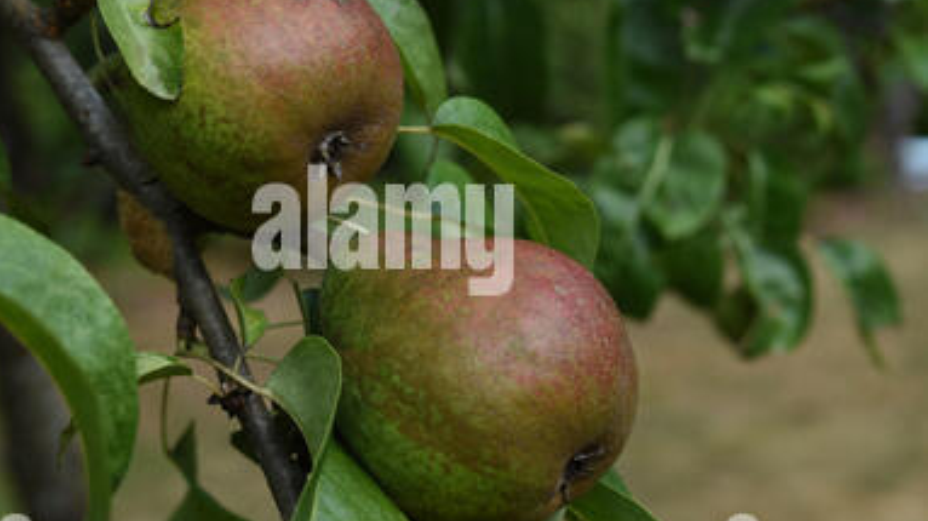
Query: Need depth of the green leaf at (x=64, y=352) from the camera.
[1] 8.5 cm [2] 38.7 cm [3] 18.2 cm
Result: 2
